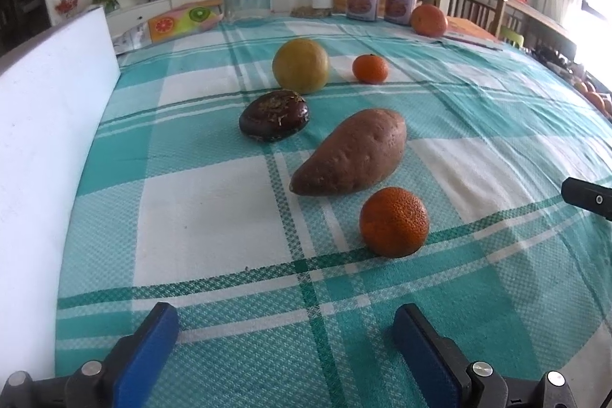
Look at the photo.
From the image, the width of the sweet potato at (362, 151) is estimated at 0.03 m.
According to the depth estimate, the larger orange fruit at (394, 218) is 0.12 m from the camera.
